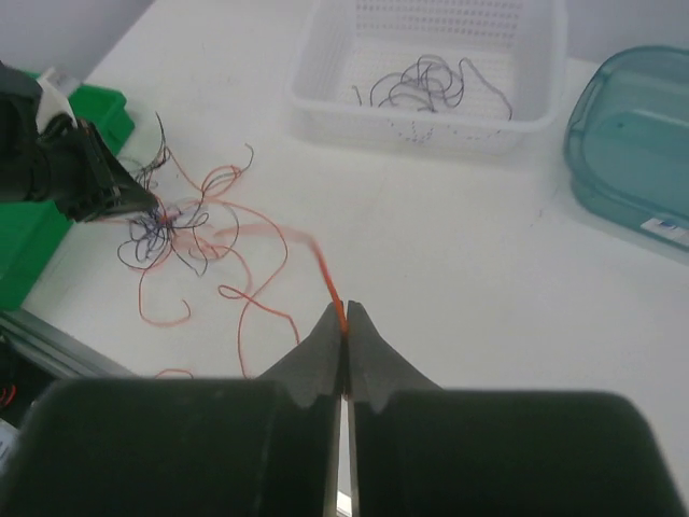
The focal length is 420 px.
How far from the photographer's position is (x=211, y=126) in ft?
2.245

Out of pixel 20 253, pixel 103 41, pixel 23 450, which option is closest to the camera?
pixel 23 450

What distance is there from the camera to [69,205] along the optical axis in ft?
1.465

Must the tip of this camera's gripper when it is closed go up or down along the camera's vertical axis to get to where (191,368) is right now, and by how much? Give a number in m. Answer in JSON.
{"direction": "down", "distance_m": 0.114}

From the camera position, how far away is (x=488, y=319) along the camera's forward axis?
514 mm

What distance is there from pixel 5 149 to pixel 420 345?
455mm

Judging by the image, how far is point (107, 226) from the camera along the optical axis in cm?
62.6

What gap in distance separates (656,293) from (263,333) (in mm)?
487

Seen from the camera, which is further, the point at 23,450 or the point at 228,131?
the point at 228,131

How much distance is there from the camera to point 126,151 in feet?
2.251

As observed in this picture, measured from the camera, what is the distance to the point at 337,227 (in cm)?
58.5

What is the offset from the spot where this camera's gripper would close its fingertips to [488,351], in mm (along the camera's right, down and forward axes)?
(171, 87, 350)

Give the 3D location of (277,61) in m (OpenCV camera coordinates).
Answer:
(-0.119, -0.351, 0.725)

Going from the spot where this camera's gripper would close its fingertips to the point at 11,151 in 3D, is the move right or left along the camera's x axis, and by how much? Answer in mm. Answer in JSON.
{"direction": "left", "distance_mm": 286}

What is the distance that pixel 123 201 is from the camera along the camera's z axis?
46.6 cm

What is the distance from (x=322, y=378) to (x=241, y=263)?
517 mm

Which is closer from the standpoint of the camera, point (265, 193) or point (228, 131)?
point (265, 193)

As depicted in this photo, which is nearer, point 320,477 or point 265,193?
point 320,477

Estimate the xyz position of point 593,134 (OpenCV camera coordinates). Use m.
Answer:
(0.355, -0.186, 0.596)

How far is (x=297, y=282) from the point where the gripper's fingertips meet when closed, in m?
0.414

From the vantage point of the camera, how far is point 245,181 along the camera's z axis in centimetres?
63.2

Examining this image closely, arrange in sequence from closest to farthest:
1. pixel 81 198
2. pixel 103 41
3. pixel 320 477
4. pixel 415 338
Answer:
pixel 320 477, pixel 81 198, pixel 415 338, pixel 103 41

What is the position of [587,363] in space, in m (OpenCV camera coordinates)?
(0.280, 0.115, 0.483)

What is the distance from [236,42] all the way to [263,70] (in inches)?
3.82

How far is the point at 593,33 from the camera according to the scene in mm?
615

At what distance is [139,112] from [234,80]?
0.566 ft

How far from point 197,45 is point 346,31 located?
0.286m
